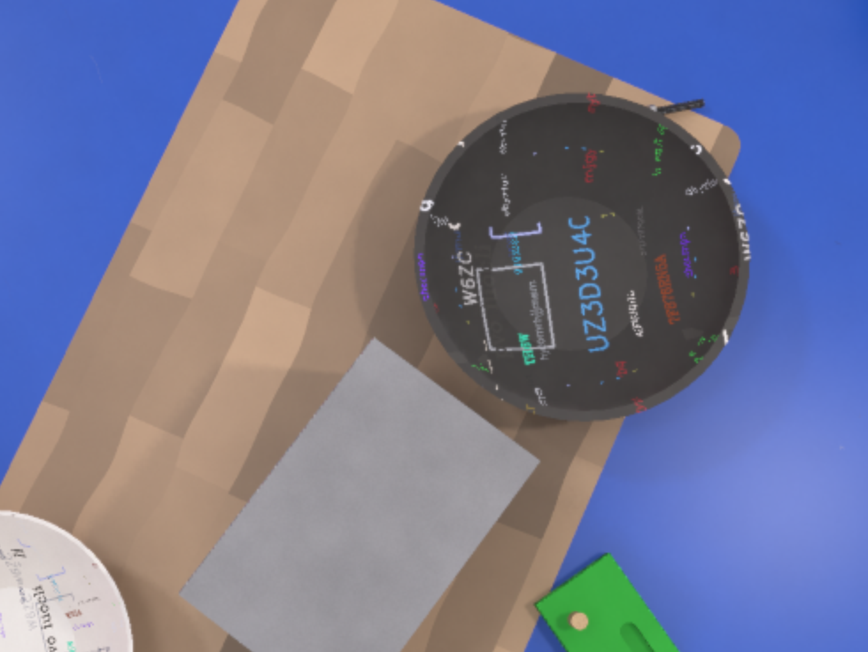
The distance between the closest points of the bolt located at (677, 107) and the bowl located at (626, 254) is 3.1 centimeters.
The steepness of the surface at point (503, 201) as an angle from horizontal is 40°.
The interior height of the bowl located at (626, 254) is 3.4 centimeters.
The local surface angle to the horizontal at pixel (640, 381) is 52°.
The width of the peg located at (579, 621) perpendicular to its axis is 0.7 centimeters.
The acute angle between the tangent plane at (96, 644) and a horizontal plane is 48°.
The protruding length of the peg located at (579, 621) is 1.0 centimeters.
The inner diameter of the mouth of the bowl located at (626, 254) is 12.7 centimeters.
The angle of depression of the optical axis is 80°.
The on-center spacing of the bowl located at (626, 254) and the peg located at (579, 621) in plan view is 14.7 centimeters.
